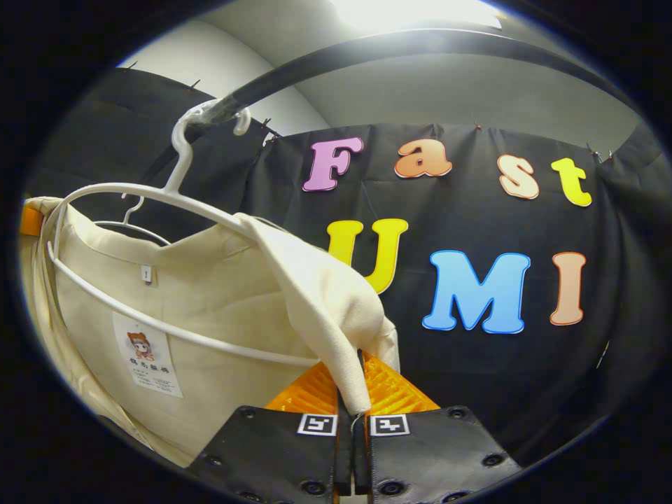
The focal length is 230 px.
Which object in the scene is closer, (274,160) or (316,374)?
(316,374)

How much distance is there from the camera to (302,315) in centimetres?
10.7

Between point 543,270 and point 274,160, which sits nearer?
point 543,270

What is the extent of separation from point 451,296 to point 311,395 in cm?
62.4

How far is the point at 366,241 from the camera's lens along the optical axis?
75.0cm

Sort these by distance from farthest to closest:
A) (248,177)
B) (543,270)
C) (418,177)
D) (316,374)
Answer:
(248,177), (418,177), (543,270), (316,374)

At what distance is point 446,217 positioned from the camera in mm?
656

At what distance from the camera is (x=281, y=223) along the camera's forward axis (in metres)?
0.906

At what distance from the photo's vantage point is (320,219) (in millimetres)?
842

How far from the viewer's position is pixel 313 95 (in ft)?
6.139

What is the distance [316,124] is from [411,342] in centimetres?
260.5

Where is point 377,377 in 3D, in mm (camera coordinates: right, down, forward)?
(21, 75, 99)

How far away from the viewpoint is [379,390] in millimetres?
87

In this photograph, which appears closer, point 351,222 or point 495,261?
point 495,261

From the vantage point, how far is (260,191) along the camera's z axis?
962 millimetres

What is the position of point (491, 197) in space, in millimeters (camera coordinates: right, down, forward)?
(520, -216, 601)

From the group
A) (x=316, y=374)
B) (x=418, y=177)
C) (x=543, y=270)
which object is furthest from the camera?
(x=418, y=177)

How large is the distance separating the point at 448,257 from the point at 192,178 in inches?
42.31

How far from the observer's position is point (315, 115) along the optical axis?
7.031 feet

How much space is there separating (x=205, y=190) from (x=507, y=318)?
1.280m

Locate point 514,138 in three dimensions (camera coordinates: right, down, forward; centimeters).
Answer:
(72.4, -54.8, 58.9)

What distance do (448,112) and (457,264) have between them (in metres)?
2.083

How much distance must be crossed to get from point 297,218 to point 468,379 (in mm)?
910
